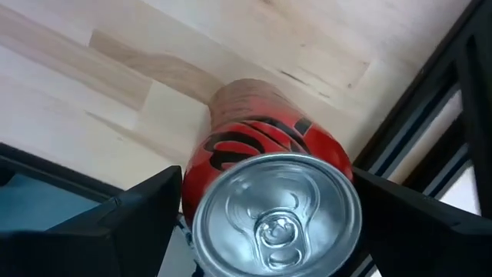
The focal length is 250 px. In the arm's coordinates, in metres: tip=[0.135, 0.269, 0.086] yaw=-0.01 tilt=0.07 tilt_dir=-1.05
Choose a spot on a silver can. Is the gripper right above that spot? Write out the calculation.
Silver can: at (277, 221)
Going straight down, the gripper lands at: (268, 178)
Error right in the image: about -0.001 m
Error up in the image: about 0.006 m (measured in the arm's xy plane; from this camera angle, the point appears below the landing spot)
Image right, in the arm's axes = (cos(yaw), sin(yaw)) = (cos(-0.01), sin(-0.01)) = (1.000, -0.010)
Image up, in the arm's axes = (-sin(yaw), cos(yaw)) = (0.010, 1.000)
Move = error right * image right + error up * image up = -0.001 * (1.000, -0.010) + 0.006 * (0.010, 1.000) = (-0.001, 0.006) m
New position = tip + move = (0.135, 0.269) + (-0.001, 0.006) = (0.134, 0.275) m
Length of the move = sqrt((-0.001)^2 + 0.006^2) = 0.006 m
Lined up (within 0.02 m)? 0.006 < 0.02, so yes
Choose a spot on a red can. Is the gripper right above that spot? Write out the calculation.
Red can: at (260, 126)
Going straight down, the gripper lands at: (268, 178)
Error right in the image: about -0.006 m
Error up in the image: about 0.030 m
Image right, in the arm's axes = (cos(yaw), sin(yaw)) = (cos(-0.01), sin(-0.01)) = (1.000, -0.010)
Image up, in the arm's axes = (-sin(yaw), cos(yaw)) = (0.010, 1.000)
Move = error right * image right + error up * image up = -0.006 * (1.000, -0.010) + 0.030 * (0.010, 1.000) = (-0.006, 0.030) m
New position = tip + move = (0.135, 0.269) + (-0.006, 0.030) = (0.129, 0.299) m
Length of the move = sqrt((-0.006)^2 + 0.030^2) = 0.031 m
Lined up (within 0.02 m)? 0.031 >= 0.02, so no
